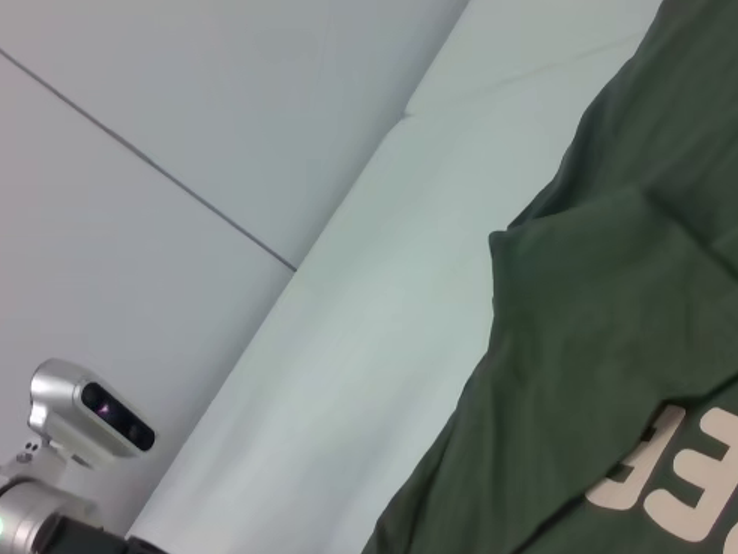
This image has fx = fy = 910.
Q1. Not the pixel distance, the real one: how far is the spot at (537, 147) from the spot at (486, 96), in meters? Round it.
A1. 0.16 meters

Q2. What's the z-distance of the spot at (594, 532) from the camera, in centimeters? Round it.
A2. 39 centimeters

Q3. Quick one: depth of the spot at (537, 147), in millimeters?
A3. 669 millimeters

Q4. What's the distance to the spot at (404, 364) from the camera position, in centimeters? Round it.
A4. 63 centimeters

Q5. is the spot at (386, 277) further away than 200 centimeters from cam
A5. no

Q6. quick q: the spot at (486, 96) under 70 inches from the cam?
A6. yes

